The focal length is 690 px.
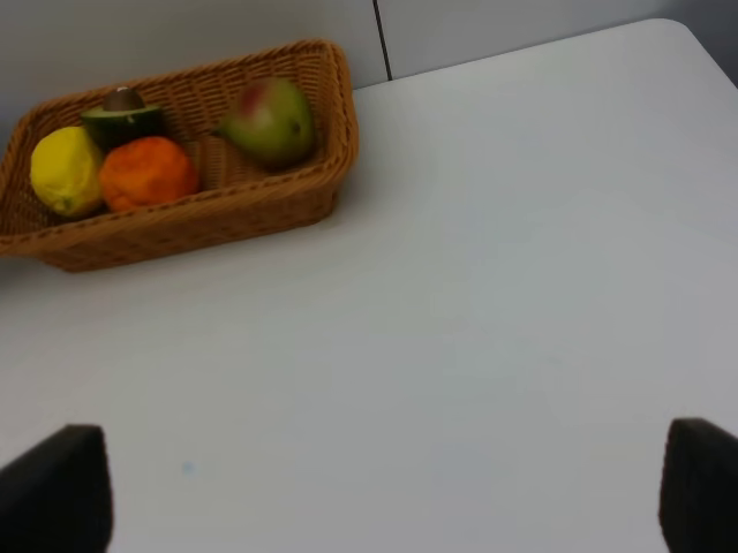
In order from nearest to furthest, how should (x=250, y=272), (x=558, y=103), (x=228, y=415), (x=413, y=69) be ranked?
1. (x=228, y=415)
2. (x=250, y=272)
3. (x=558, y=103)
4. (x=413, y=69)

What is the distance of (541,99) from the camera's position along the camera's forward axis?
1.963 ft

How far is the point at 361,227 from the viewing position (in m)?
0.542

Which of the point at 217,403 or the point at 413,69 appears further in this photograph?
the point at 413,69

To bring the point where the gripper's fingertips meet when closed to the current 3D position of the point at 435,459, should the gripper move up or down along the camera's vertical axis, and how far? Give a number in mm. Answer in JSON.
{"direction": "down", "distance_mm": 72}

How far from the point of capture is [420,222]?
0.531 metres

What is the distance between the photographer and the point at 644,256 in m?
0.467

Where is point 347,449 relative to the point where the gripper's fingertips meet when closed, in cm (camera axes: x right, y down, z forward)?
(-1.6, 7.1, 29.9)

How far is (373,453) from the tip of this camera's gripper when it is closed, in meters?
0.303

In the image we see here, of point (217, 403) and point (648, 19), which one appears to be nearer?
point (217, 403)

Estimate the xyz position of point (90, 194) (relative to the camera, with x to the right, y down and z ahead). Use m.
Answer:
(-0.223, -0.071, 0.565)

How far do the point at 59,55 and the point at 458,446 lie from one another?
0.481 meters

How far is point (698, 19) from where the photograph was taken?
2.118 feet

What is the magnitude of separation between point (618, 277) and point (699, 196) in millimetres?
93

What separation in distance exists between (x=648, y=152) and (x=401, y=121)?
0.680 ft

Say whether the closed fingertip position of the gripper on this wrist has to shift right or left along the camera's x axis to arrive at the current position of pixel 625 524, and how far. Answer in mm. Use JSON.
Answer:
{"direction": "right", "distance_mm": 127}

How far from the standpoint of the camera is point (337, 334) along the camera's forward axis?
1.567 ft

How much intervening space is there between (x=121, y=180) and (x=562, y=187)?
0.335 meters

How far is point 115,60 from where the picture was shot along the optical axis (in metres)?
0.621

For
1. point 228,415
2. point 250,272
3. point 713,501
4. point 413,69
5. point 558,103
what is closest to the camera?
point 713,501

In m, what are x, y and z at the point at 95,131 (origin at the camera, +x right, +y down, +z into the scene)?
(-0.220, -0.121, 0.568)

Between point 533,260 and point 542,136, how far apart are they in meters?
0.135

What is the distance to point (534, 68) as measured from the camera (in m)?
0.629

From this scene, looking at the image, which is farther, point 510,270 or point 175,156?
point 175,156

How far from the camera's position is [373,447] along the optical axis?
1.365 ft

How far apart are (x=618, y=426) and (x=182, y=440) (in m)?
0.266

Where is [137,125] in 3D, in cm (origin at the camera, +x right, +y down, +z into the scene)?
(-18.5, -12.7, 56.6)
